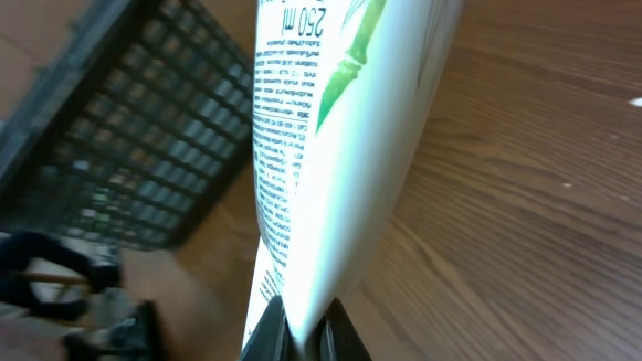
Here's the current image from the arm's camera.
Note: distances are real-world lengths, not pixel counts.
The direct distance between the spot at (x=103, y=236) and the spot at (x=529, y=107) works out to 58 cm.
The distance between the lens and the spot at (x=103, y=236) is 52 cm.
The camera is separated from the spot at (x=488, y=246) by 32 cm.
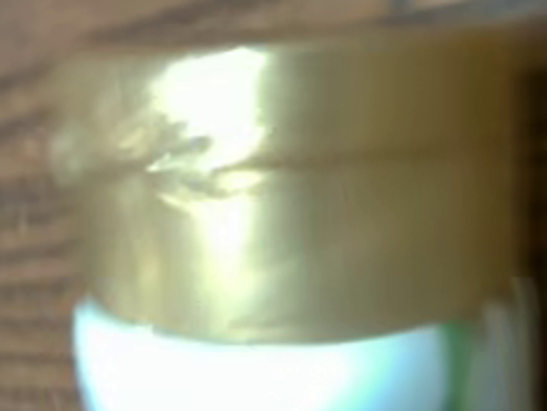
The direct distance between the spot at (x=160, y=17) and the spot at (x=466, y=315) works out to 8 cm.
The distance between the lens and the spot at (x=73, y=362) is 15 cm.
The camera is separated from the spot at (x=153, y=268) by 8 cm.
